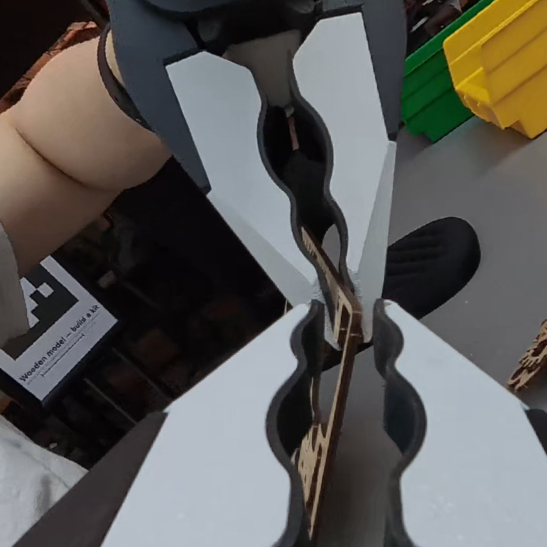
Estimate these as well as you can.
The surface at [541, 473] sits 7.3 cm from the camera.
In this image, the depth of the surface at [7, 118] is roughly 46.0 cm.
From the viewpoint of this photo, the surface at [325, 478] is 13.8 cm away.
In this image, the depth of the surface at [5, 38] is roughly 534.3 cm.
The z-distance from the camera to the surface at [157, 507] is 7.6 cm.
